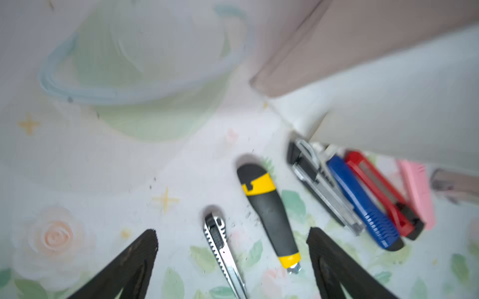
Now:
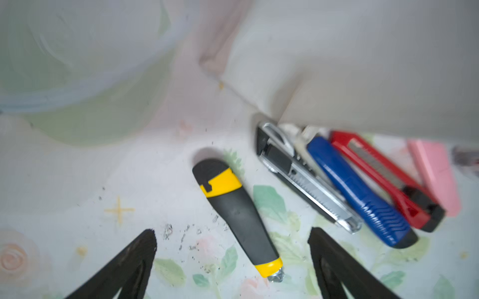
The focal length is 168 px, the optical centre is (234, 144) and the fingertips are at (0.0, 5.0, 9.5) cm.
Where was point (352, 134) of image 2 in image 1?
[361, 157]
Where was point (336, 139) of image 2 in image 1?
[350, 159]
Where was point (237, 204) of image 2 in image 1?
[271, 203]
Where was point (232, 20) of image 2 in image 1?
[280, 55]
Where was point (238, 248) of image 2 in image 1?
[264, 242]
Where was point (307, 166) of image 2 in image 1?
[328, 178]
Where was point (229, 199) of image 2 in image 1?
[265, 198]
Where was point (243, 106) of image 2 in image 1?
[282, 124]
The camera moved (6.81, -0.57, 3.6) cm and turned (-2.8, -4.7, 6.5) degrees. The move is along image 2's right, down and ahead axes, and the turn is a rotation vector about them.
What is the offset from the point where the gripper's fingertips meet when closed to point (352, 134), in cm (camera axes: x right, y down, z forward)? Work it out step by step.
Match in image 1: (361, 157)
Lens distortion: small
Corrected for the turn = (361, 157) rotated by (2.8, 4.7, -6.5) degrees = (384, 133)
Disparity in x = 384 − 352 = 32 px
Pixels from centre = 384 − 234 = 150 px
Depth = (focal length × move right − pixels from centre × move ahead) / disparity = (168 × 6.81 − 150 × 3.6) / 32 = (1144.08 − 540) / 32 = 604.08 / 32 = 18.9 cm
Right of the camera = (x − centre x) × depth / focal length = (352 − 234) × 18.9 / 168 = 13.3 cm
Down from the camera = (y − centre y) × depth / focal length = (134 − 144) × 18.9 / 168 = -1.1 cm
Offset = (right, down, depth) − fingertips = (13.3, -1.1, 18.9) − (0.0, 5.0, 9.5) = (13.3, -6.1, 9.4) cm
Between the fingers? no
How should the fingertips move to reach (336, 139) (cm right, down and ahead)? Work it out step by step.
Match in image 1: (350, 159)
Lens distortion: small
Corrected for the turn = (350, 159) rotated by (2.8, 4.7, -6.5) degrees = (372, 137)
Disparity in x = 372 − 336 = 36 px
Pixels from centre = 372 − 234 = 138 px
Depth = (focal length × move right − pixels from centre × move ahead) / disparity = (168 × 6.81 − 138 × 3.6) / 36 = (1144.08 − 496.8) / 36 = 647.28 / 36 = 18.0 cm
Right of the camera = (x − centre x) × depth / focal length = (336 − 234) × 18.0 / 168 = 10.9 cm
Down from the camera = (y − centre y) × depth / focal length = (139 − 144) × 18.0 / 168 = -0.5 cm
Offset = (right, down, depth) − fingertips = (10.9, -0.5, 18.0) − (0.0, 5.0, 9.5) = (10.9, -5.5, 8.5) cm
Between the fingers? no
